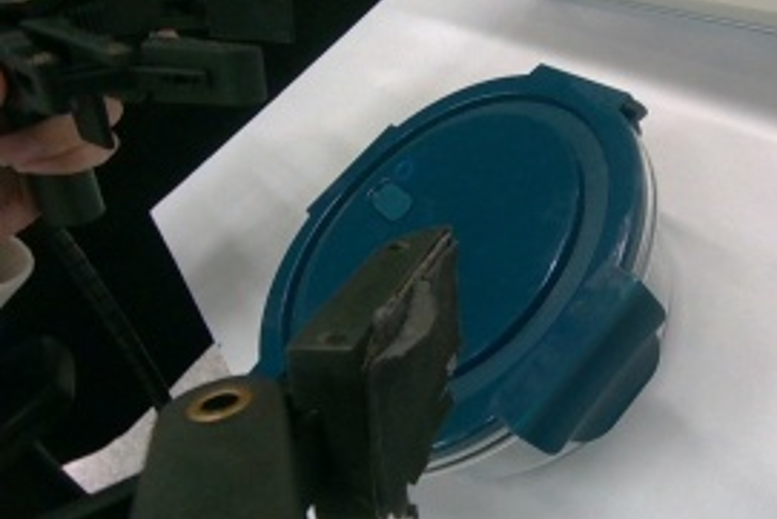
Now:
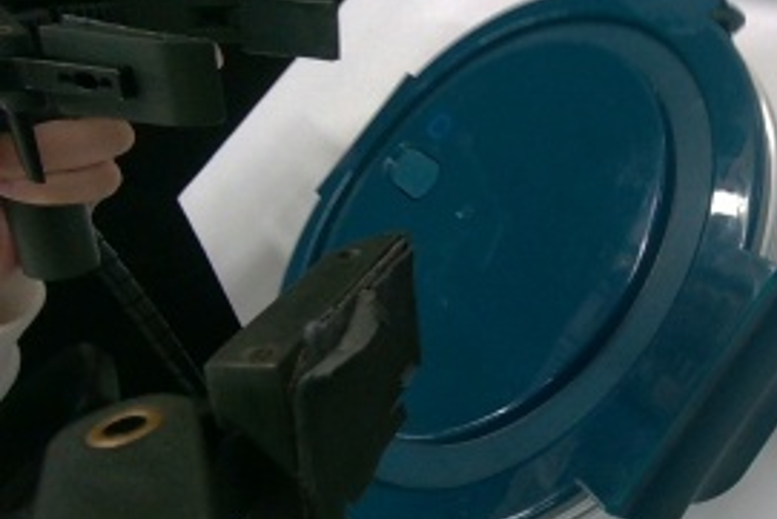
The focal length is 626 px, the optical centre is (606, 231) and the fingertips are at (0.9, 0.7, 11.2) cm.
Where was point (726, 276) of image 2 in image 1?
[602, 281]
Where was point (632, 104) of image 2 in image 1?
[555, 165]
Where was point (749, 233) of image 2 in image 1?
[624, 257]
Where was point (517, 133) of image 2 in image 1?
[473, 178]
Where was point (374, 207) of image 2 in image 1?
[356, 226]
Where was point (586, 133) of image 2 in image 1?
[522, 182]
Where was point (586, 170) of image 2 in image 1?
[518, 208]
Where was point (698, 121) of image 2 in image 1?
[602, 181]
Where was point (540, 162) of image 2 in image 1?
[487, 200]
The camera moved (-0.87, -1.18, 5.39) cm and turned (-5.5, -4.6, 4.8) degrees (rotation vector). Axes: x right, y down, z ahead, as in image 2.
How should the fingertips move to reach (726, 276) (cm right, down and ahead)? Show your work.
Match in image 1: (602, 281)
Lens distortion: small
Corrected for the turn = (602, 281) rotated by (5.5, 4.6, -4.8) degrees = (654, 219)
Shift in x = 654 - 726 = -72 px
Pixels from centre = 654 - 606 = 48 px
Depth = (focal length × move right - pixels from centre × move ahead) / shift = (626 × (-0.87) - 48 × 5.39) / (-72) = (-544.62 - 258.72) / (-72) = -803.34 / (-72) = 11.2 cm
Right of the camera = (x - centre x) × depth / focal length = (726 - 606) × 11.2 / 626 = 2.1 cm
Down from the camera = (y - centre y) × depth / focal length = (276 - 231) × 11.2 / 626 = 0.8 cm
From the fingertips = (right, down, depth) - fingertips = (2.1, 0.8, 11.2) - (0.9, 0.7, 11.2) = (1.2, 0.1, 0.0) cm
Between the fingers? yes
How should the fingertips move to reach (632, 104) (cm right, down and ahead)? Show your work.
Match in image 1: (555, 165)
Lens distortion: small
Corrected for the turn = (555, 165) rotated by (5.5, 4.6, -4.8) degrees = (597, 106)
Shift in x = 597 - 632 = -35 px
Pixels from centre = 597 - 606 = -9 px
Depth = (focal length × move right - pixels from centre × move ahead) / shift = (626 × (-0.87) - (-9) × 5.39) / (-35) = (-544.62 - (-48.51)) / (-35) = -496.11 / (-35) = 14.2 cm
Right of the camera = (x - centre x) × depth / focal length = (632 - 606) × 14.2 / 626 = 0.6 cm
Down from the camera = (y - centre y) × depth / focal length = (104 - 231) × 14.2 / 626 = -2.9 cm
From the fingertips = (right, down, depth) - fingertips = (0.6, -2.9, 14.2) - (0.9, 0.7, 11.2) = (-0.3, -3.6, 3.0) cm
Between the fingers? no
